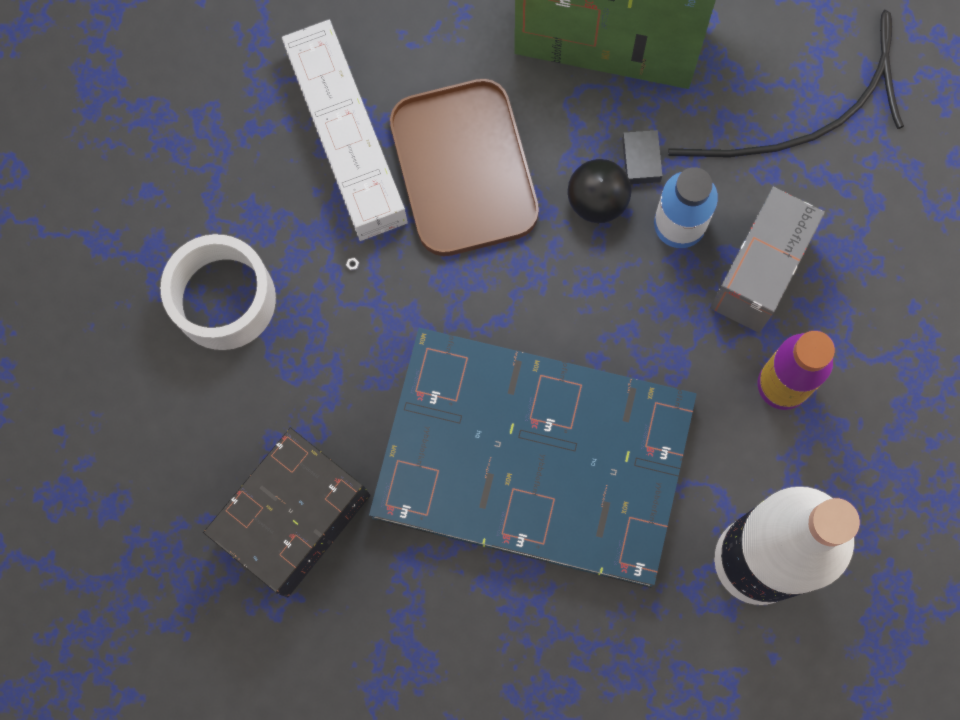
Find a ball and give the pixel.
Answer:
(599,191)

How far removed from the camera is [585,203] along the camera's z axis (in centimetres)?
126.4

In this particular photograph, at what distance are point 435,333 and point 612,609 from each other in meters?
0.282

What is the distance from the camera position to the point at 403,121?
133.0 centimetres

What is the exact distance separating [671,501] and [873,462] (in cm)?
18.5

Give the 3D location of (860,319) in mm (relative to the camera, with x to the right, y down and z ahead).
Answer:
(338, -36, 1283)

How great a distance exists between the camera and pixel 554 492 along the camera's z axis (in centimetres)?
122.8

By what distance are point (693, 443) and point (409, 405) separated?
25.0cm

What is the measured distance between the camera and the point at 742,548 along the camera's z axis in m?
1.092

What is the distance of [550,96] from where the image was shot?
4.383 feet

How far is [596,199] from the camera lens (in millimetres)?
1259

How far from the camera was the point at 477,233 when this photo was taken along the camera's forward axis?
1305mm

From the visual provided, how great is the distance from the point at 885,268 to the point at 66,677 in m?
0.800

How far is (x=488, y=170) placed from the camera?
51.89 inches

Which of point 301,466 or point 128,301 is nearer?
point 301,466

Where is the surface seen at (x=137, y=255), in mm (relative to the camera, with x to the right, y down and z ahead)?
(-311, -95, 1310)

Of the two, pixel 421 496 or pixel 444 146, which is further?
pixel 444 146

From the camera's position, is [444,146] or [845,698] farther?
[444,146]
